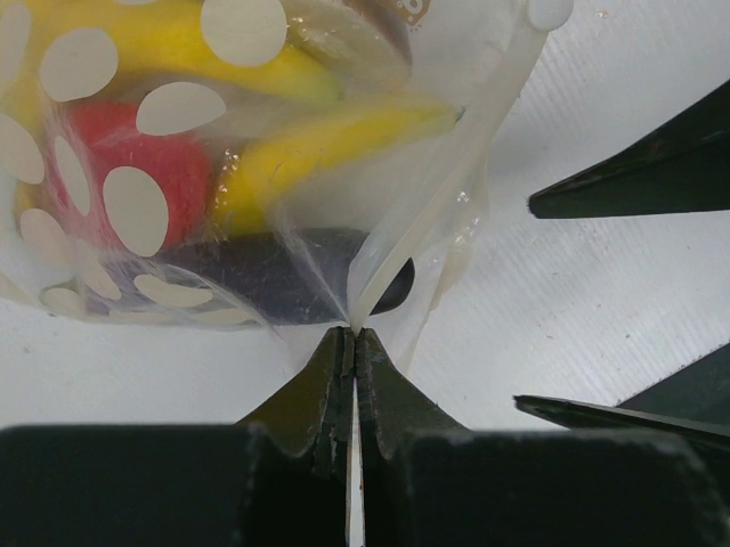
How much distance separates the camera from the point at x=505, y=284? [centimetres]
Roughly 30.8 cm.

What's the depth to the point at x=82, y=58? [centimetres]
Somewhere near 23.3 cm.

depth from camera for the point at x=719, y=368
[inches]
I'd estimate 12.4 in.

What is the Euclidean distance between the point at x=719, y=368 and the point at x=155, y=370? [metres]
Roughly 0.364 m in a straight line.

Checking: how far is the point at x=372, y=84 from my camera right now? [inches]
The depth is 9.9 in.

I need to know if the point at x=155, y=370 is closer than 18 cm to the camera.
No.

